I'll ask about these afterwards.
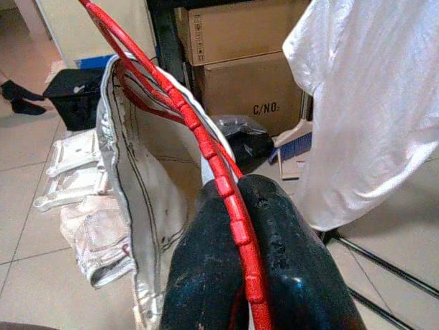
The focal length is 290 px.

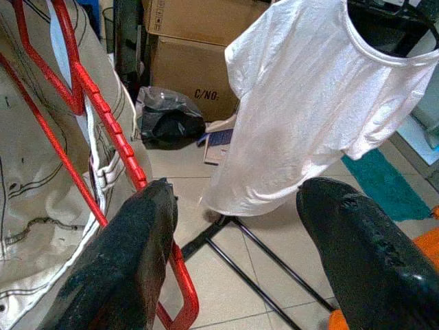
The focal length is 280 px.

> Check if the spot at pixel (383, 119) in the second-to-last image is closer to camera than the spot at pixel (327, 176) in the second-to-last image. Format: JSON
{"result": true}
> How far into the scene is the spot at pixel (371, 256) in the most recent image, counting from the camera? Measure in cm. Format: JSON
{"result_cm": 6.3}
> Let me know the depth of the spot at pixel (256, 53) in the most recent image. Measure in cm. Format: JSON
{"result_cm": 51.8}
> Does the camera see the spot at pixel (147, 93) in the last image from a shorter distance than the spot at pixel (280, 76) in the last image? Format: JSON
{"result": false}
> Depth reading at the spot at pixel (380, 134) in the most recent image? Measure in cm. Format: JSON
{"result_cm": 61.0}
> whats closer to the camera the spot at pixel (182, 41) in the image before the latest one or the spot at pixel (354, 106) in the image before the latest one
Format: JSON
{"result": "spot at pixel (354, 106) in the image before the latest one"}
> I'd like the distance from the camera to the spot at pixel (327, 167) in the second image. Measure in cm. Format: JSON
{"result_cm": 68.0}
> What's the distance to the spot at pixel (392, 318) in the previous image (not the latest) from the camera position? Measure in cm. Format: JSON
{"result_cm": 72.3}
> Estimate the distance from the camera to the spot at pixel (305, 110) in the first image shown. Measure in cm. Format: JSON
{"result_cm": 106.7}
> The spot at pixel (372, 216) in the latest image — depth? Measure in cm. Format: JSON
{"result_cm": 6.9}
